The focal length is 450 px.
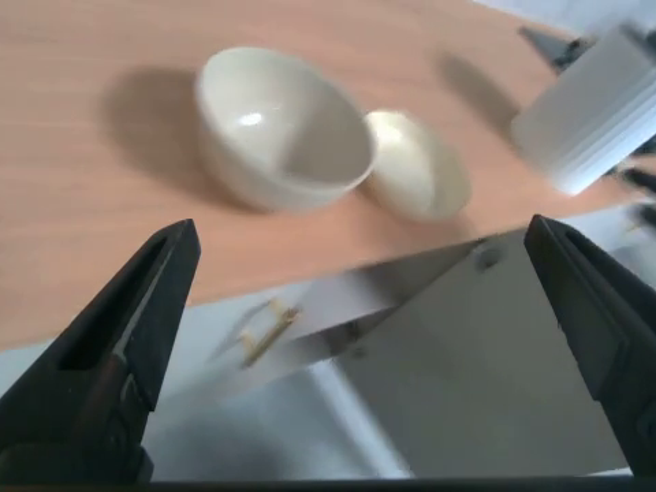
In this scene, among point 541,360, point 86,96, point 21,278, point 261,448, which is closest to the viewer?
point 21,278

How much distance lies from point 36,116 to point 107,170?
2.49 inches

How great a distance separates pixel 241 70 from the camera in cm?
37.6

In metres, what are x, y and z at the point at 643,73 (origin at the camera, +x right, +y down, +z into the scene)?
(0.389, -0.213, 0.540)

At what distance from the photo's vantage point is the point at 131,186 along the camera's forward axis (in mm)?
321

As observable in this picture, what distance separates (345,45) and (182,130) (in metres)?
0.35

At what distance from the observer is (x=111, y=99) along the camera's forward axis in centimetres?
36.3

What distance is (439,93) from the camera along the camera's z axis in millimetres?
691

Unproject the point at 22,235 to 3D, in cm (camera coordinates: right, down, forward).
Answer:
(-18.1, -0.6, 26.3)

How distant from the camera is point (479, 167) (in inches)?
23.86

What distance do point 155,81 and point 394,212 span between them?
255 millimetres

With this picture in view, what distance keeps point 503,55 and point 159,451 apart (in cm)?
110.5

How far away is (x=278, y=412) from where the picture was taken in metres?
1.10

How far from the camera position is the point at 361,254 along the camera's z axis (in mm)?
390

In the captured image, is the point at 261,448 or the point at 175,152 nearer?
the point at 175,152

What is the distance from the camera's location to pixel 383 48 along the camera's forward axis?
0.70m

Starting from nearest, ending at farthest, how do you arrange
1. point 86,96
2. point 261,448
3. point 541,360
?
point 86,96, point 541,360, point 261,448

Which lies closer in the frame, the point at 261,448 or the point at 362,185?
the point at 362,185

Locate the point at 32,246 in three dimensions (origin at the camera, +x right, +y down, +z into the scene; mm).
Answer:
(-175, 0, 262)

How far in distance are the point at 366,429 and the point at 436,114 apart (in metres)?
0.87

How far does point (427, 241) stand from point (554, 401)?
46.3 centimetres

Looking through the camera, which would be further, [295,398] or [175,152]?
[295,398]

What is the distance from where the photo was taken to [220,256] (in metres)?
0.32
